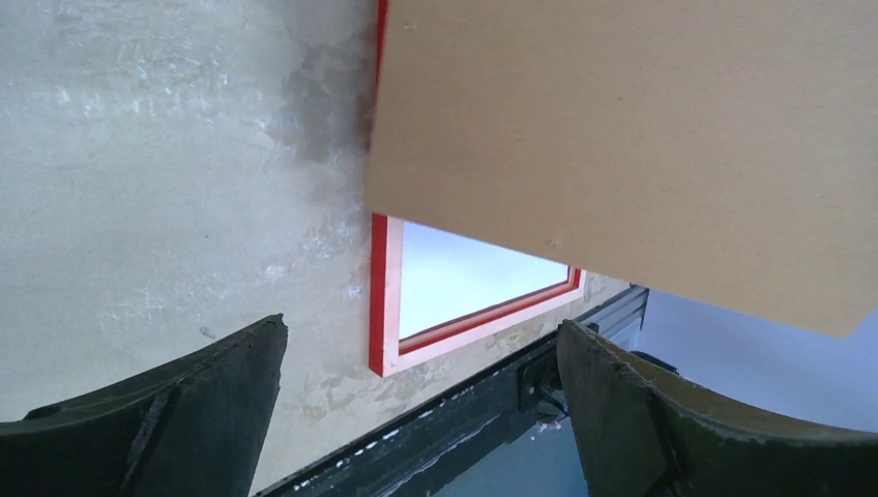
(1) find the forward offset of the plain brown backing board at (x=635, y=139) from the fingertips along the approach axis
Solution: 4.5 inches.
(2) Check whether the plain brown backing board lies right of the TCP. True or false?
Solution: True.
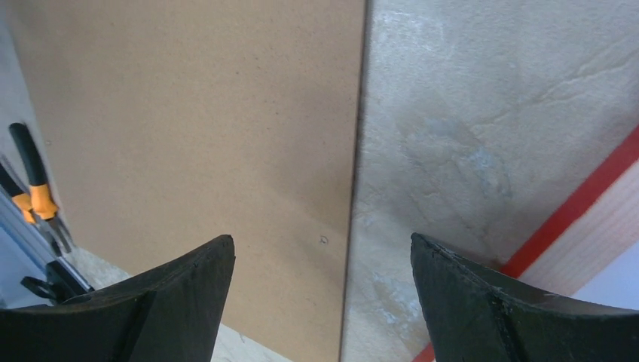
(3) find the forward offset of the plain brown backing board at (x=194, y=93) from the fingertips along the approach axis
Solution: 3.2 inches.
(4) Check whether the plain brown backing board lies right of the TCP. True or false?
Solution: False.
